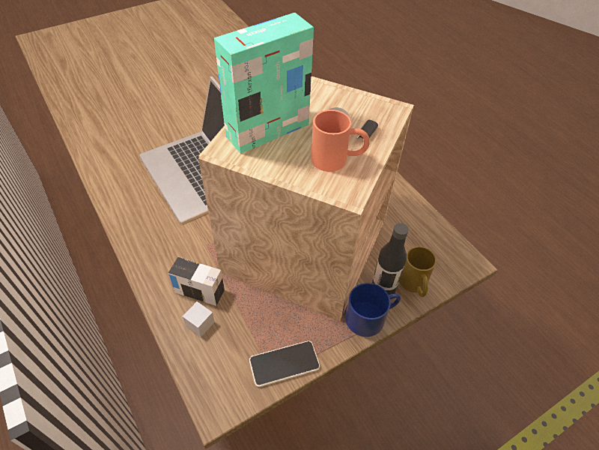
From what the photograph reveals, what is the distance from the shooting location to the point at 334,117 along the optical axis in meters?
0.863

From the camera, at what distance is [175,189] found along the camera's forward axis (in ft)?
4.413

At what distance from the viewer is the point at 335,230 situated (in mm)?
879

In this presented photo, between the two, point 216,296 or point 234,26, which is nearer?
point 216,296

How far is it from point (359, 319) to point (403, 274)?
18.2 centimetres

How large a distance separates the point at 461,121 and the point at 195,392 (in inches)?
83.65

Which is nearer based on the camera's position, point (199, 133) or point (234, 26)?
point (199, 133)

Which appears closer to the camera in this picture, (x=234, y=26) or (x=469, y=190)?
(x=234, y=26)

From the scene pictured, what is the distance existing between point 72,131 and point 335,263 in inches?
39.92

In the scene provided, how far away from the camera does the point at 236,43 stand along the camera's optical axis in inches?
30.08

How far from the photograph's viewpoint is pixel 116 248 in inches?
48.39

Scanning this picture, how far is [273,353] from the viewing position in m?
1.052

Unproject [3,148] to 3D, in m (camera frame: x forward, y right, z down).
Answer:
(1.455, -0.886, -0.227)

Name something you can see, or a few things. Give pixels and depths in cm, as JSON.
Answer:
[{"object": "box", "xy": [197, 280], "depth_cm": 107.4}, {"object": "cube", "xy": [198, 319], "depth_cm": 106.0}, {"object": "mug", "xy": [333, 145], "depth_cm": 83.2}]

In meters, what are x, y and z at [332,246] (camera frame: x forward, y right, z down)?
(0.917, 0.061, 0.040)

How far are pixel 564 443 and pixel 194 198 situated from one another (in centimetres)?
141.2

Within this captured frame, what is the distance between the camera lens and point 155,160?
4.637ft

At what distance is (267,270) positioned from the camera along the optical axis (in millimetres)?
1084
